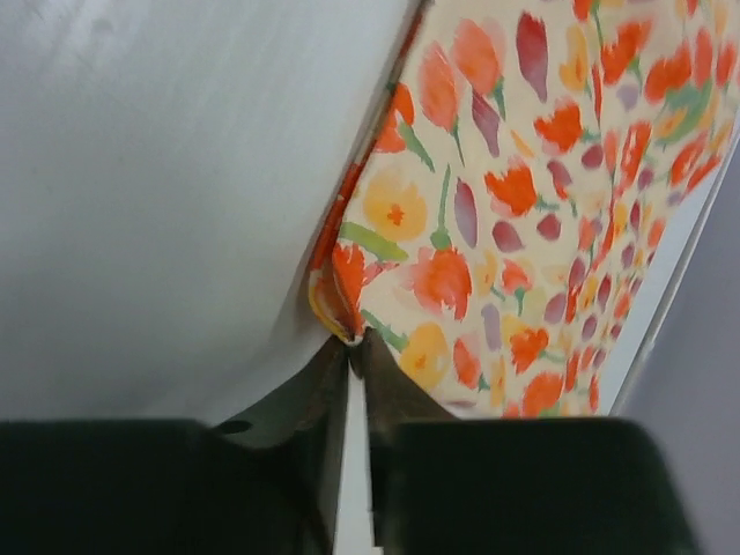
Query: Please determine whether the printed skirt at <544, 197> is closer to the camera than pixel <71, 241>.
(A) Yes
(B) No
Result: (B)
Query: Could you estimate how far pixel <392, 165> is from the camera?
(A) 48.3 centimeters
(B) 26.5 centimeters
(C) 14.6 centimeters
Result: (C)
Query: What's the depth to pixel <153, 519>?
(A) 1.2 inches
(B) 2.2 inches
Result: (A)
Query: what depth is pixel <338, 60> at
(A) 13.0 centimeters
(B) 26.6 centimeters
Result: (A)
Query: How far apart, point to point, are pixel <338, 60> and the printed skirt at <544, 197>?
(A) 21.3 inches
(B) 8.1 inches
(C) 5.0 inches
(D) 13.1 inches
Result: (C)
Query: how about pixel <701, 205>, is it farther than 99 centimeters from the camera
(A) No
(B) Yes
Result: (A)
